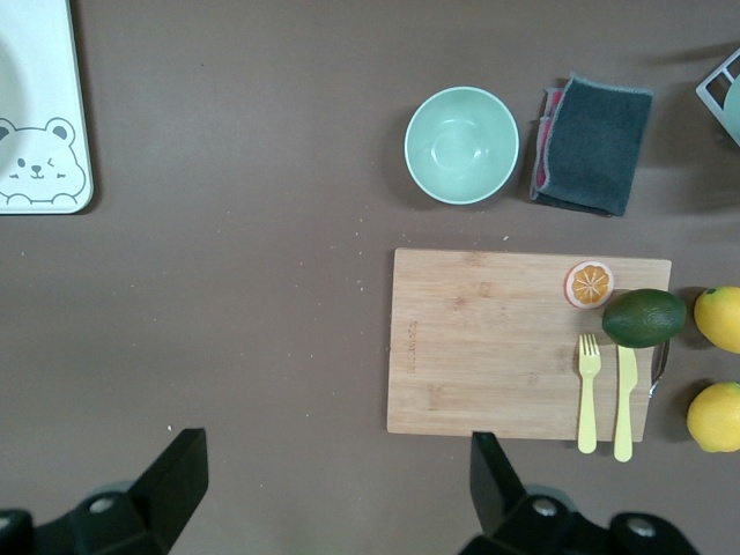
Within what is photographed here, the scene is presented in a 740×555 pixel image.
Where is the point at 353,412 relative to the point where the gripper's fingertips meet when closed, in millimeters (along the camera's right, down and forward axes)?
(-15, 113, 417)

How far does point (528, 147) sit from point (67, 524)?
0.525 metres

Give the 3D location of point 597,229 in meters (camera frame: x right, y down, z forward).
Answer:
(0.266, -0.059, 0.528)

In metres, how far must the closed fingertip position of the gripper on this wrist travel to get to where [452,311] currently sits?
0.390

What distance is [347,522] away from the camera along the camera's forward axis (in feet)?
2.009

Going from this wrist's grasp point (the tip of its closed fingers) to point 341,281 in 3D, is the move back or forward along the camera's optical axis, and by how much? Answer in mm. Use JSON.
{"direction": "forward", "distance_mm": 386}

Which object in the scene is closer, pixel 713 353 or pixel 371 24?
pixel 371 24

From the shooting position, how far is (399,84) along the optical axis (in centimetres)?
50.6

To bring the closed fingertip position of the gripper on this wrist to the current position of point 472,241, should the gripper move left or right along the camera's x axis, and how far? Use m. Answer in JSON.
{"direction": "right", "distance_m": 0.130}

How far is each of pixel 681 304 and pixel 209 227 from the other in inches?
21.34

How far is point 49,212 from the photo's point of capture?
54.1 centimetres

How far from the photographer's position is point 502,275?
0.529 m

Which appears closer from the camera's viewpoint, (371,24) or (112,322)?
(371,24)

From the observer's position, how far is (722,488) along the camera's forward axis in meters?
0.584

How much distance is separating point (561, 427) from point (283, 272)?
40.0 cm

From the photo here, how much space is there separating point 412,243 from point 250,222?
0.197 metres

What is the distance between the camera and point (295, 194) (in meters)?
0.533

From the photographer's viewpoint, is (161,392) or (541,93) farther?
(161,392)

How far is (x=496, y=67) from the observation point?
0.499 metres

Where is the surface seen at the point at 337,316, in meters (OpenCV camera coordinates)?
(-0.044, 0.046, 0.558)

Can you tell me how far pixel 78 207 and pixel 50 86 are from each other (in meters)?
0.140

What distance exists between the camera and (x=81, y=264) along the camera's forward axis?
0.556m

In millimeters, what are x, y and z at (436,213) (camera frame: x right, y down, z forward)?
(75, -78, 531)

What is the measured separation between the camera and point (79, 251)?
0.554 metres

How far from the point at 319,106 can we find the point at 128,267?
1.010 ft
